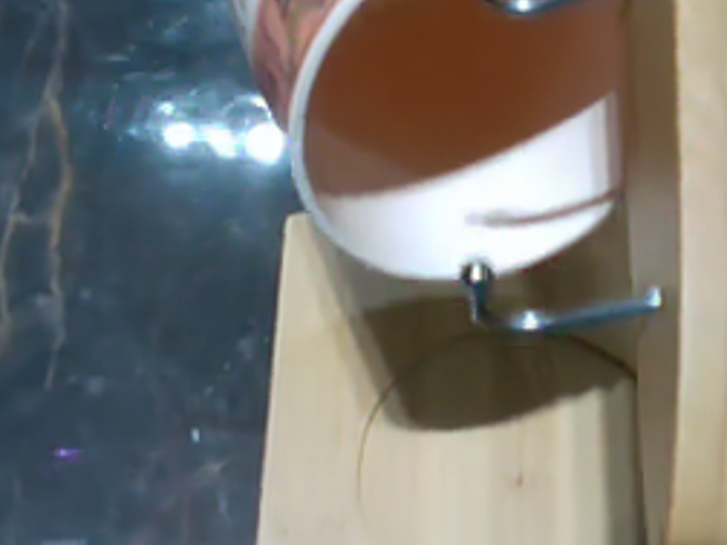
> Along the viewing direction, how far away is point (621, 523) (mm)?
The camera is 364 mm from point (621, 523).
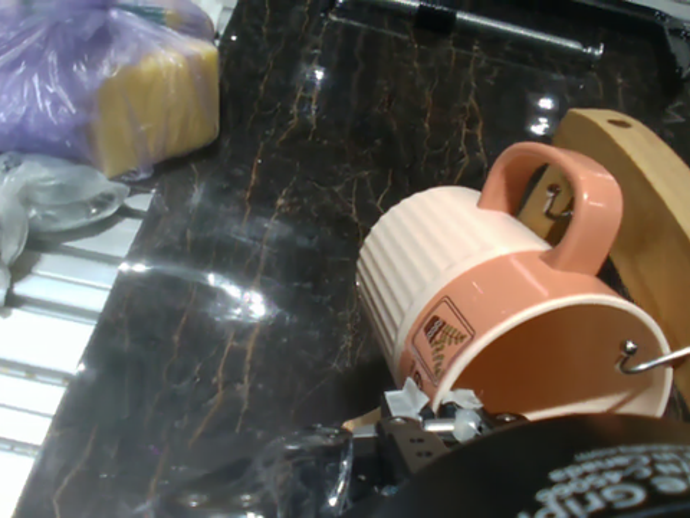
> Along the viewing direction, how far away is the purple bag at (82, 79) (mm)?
The camera is 394 mm from the purple bag at (82, 79).
